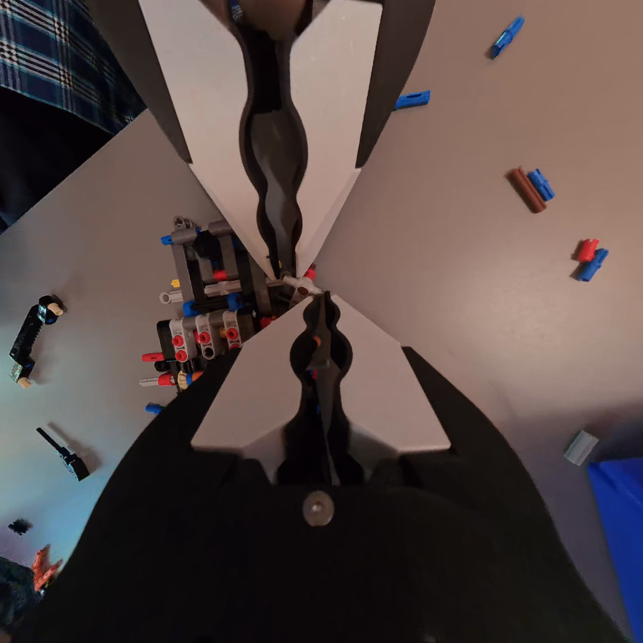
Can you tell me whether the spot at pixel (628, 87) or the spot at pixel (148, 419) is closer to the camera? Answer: The spot at pixel (628, 87).
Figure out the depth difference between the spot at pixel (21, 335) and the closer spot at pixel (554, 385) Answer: Approx. 7 cm.
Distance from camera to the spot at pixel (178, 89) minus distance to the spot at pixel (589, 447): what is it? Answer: Approx. -5 cm.
